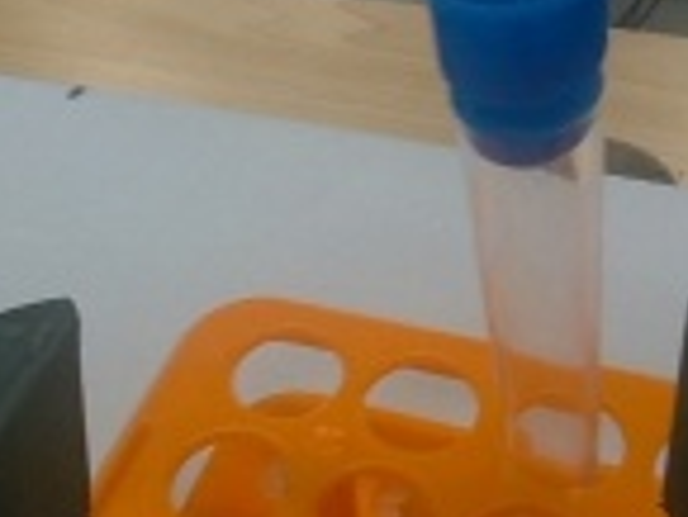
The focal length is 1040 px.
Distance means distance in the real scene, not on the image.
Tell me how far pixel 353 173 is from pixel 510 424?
5.70 inches

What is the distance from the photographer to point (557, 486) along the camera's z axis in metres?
0.149

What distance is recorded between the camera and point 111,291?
10.03 inches

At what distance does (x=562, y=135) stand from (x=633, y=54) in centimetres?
26.4

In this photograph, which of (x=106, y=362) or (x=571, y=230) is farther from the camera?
(x=106, y=362)

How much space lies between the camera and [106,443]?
22.0 cm

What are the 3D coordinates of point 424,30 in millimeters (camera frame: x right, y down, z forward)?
(27, -77, 369)

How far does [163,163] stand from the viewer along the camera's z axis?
0.952 feet

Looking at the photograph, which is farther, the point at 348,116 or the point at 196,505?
the point at 348,116

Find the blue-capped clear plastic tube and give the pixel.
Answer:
(538, 192)

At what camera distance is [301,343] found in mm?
171

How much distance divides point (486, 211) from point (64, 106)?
0.751ft

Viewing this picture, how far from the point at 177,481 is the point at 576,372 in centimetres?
6.3

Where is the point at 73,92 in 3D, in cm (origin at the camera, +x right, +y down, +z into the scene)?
(-8.2, -5.0, 31.7)

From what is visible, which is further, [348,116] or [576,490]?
[348,116]

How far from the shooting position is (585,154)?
106 mm

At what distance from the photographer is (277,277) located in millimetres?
254

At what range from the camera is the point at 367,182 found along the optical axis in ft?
0.911
